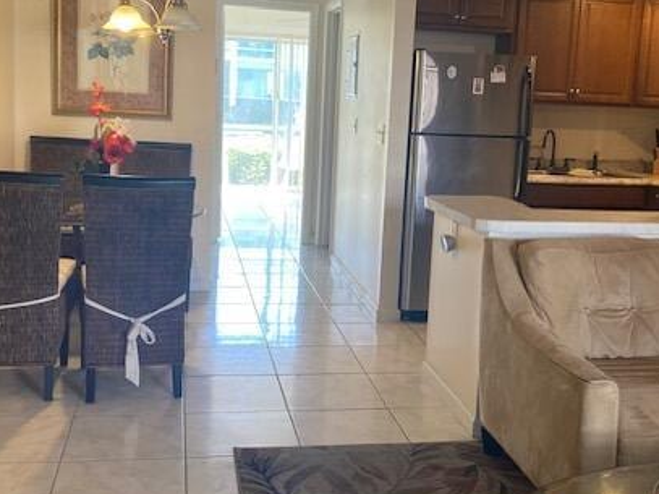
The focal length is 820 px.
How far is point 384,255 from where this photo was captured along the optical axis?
5117 millimetres

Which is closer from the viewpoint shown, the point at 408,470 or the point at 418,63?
the point at 408,470

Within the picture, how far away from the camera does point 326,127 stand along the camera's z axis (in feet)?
23.3

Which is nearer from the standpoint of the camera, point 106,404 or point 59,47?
point 106,404

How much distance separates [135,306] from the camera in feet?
11.9

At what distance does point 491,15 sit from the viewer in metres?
5.49

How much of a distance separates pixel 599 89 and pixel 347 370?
3.02 meters

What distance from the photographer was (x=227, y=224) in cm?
859

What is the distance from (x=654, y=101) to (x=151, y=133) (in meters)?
3.58

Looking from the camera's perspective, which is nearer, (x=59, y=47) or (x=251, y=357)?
(x=251, y=357)

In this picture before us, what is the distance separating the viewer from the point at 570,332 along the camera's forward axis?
119 inches

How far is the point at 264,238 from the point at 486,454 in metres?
4.80

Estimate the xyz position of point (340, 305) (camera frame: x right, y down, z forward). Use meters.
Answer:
(0.08, 0.39, 5.49)

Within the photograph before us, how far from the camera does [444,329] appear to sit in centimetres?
387

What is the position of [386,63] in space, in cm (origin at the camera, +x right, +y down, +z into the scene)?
(35, -113, 503)

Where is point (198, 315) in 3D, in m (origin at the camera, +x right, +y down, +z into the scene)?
(-0.81, 0.42, 5.13)

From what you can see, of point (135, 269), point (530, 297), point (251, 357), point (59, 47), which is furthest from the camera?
point (59, 47)

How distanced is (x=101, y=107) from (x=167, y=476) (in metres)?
2.09

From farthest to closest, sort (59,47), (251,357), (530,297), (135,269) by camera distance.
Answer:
(59,47)
(251,357)
(135,269)
(530,297)

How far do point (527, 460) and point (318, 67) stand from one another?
4.89m

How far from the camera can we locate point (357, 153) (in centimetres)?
586

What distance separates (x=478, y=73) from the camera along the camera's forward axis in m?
4.92

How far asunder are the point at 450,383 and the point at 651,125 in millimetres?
3527
